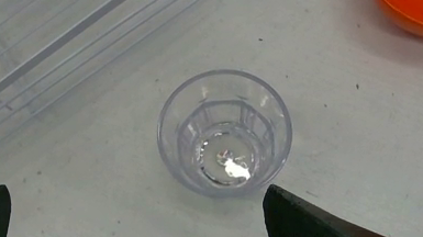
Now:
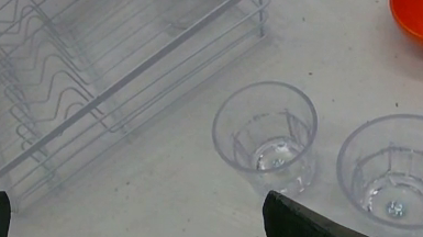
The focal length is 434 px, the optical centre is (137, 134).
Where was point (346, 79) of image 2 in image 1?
[302, 50]
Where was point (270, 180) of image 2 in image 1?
[213, 173]
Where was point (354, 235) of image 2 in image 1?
on the gripper
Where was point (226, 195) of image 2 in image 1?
[164, 192]
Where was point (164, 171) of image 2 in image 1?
[85, 159]
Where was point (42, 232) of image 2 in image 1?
out of view
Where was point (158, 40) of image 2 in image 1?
out of view
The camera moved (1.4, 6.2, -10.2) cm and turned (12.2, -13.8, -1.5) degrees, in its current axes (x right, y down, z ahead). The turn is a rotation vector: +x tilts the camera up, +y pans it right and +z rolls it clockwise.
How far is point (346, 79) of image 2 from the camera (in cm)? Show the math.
Match in image 1: (302, 50)
Lens distortion: small
Corrected for the turn = (302, 50) rotated by (-12.2, 13.8, 1.5) degrees = (433, 145)
Parallax in x = 433 - 346 = 87 px
Pixels from centre = 433 - 137 = 296 px
Depth = (focal length · move right - pixels from centre · move ahead) / parallax = (434 · 1.4 - 296 · (-10.2)) / 87 = (607.6 - (-3019.2)) / 87 = 3626.8 / 87 = 41.7 cm
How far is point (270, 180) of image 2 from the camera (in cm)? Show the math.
Match in image 1: (213, 173)
Lens distortion: small
Corrected for the turn = (213, 173) rotated by (-12.2, 13.8, 1.5) degrees = (332, 281)
Parallax in y = 281 - 180 = 101 px
Pixels from centre = 281 - 134 = 147 px
Depth = (focal length · move down - pixels from centre · move ahead) / parallax = (434 · 6.2 - 147 · (-10.2)) / 101 = (2690.8 - (-1499.4)) / 101 = 4190.2 / 101 = 41.5 cm
